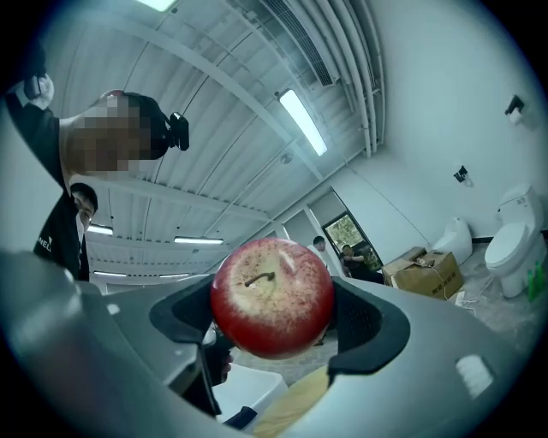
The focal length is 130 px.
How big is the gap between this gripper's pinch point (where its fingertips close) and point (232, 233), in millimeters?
3810

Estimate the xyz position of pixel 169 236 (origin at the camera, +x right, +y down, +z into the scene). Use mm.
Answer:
(-2531, 560, 2613)

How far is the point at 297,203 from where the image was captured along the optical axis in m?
3.352

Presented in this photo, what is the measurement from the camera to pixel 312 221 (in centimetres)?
306.9

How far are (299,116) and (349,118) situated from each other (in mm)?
1287

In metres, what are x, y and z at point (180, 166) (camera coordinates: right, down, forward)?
(-1.291, -0.652, 1.489)

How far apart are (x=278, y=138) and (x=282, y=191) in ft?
4.279

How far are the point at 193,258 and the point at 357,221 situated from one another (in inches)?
203.79

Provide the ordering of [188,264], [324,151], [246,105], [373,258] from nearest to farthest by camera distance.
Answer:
[246,105] < [324,151] < [373,258] < [188,264]

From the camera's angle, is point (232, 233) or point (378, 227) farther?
point (232, 233)

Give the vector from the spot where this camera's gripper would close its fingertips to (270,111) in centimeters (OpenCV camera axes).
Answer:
(-4.0, -132.3, 125.0)

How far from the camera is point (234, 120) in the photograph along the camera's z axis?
1.300 meters

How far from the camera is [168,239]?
2.658m

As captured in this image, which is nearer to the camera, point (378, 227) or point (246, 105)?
point (246, 105)

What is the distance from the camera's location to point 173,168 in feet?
4.797

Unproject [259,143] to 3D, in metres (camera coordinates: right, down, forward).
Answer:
(-0.213, -1.003, 1.695)

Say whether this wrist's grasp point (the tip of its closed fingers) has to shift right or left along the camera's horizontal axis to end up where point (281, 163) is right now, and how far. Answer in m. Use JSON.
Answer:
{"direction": "right", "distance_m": 0.136}

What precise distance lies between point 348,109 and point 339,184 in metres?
1.584

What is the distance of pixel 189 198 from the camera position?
1859 millimetres

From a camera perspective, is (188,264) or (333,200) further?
(188,264)

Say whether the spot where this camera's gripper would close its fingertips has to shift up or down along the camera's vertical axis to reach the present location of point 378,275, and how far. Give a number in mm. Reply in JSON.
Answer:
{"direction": "down", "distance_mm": 987}

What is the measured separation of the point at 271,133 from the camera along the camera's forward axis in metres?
1.624

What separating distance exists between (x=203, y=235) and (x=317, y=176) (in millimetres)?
2941

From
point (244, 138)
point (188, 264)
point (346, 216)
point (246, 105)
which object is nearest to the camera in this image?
point (246, 105)

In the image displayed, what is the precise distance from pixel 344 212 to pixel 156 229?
4.206 m

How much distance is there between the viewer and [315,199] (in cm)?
315.6

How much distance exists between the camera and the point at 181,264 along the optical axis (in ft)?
13.932
